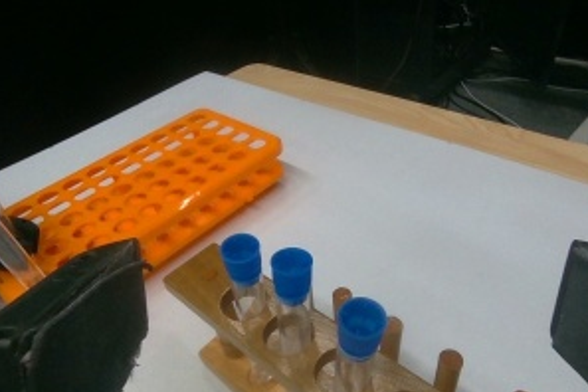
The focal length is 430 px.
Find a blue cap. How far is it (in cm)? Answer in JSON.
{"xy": [361, 315], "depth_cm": 14.8}
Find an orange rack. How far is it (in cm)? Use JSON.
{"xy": [173, 183], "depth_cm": 35.5}
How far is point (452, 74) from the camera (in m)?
1.775
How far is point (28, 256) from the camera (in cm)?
27.3
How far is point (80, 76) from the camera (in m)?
1.131
